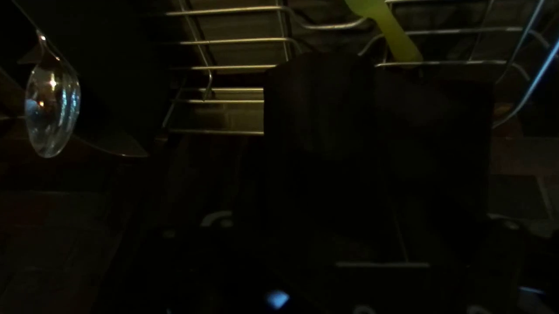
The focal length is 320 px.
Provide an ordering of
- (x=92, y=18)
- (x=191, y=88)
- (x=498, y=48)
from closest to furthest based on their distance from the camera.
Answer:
(x=92, y=18)
(x=498, y=48)
(x=191, y=88)

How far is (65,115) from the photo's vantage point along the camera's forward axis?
0.690ft

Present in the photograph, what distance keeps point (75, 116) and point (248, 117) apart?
14.8cm

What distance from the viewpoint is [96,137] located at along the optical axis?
10.65 inches

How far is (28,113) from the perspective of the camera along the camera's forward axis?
0.687ft

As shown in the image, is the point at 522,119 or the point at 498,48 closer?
the point at 498,48

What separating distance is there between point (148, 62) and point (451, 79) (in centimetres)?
28.9

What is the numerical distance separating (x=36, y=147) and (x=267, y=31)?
199 millimetres

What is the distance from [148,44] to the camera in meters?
0.300

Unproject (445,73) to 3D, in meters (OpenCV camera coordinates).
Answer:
(0.155, -0.081, 0.304)

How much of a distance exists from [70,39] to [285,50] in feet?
0.556

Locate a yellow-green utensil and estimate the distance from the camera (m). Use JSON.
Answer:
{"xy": [397, 37], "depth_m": 0.256}

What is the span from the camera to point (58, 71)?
21.3cm

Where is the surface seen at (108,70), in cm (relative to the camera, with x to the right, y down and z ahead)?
(-13.2, -6.7, 24.4)

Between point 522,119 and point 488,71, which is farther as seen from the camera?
point 522,119

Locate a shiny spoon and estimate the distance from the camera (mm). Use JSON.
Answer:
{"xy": [52, 109], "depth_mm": 210}

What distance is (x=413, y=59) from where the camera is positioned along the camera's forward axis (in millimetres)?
286

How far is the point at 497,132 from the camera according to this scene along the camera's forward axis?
1.157 feet

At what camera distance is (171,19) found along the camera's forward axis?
28.9 centimetres
